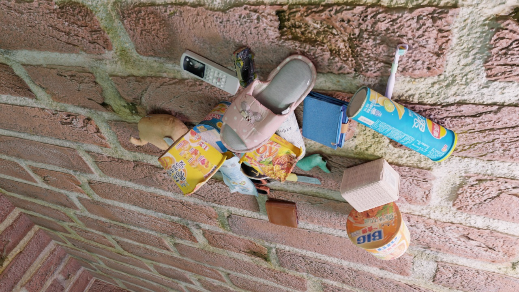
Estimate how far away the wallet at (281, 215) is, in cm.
121.8
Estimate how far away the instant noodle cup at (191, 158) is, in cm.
88.1
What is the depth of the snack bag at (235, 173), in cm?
111.9
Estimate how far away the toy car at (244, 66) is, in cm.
81.4
